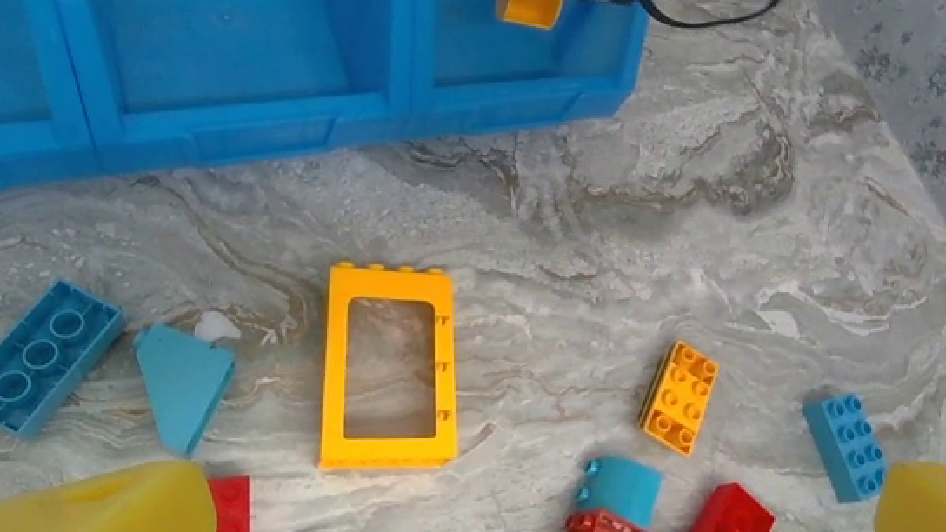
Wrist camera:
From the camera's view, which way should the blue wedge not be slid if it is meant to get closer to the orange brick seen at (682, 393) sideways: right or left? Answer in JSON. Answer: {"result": "left"}
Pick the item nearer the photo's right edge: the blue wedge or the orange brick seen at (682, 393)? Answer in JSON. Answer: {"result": "the orange brick"}
